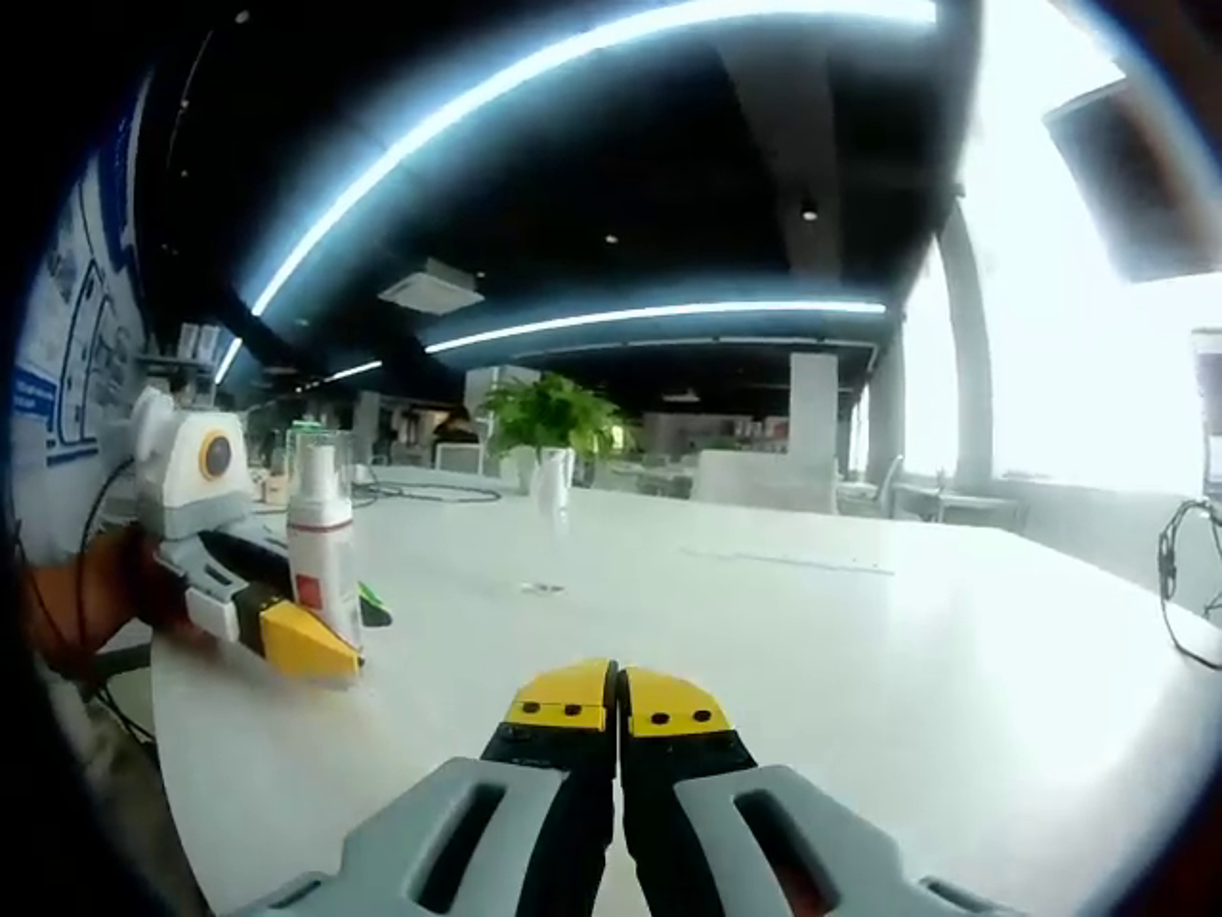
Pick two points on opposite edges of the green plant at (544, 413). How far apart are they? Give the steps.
Physical size: about 32.6 cm
Edges: (487, 411), (619, 416)
Size in pixels = sqrt((619 - 487)^2 + (416 - 411)^2) = 132 px
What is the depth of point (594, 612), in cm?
29.4
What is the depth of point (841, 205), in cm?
209.2
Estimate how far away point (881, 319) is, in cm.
360.4
